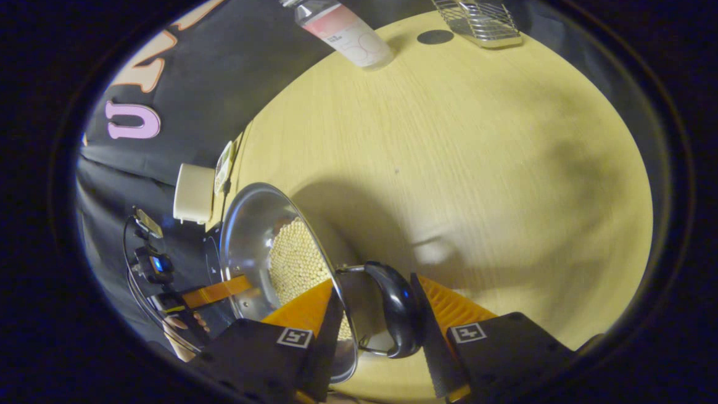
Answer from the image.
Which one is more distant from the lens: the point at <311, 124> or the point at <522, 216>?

point at <311, 124>

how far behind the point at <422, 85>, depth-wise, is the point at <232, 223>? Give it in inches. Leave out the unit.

2.8

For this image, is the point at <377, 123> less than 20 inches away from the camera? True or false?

true

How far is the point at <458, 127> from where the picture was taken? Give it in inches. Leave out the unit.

5.9

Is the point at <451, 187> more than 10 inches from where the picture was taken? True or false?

false

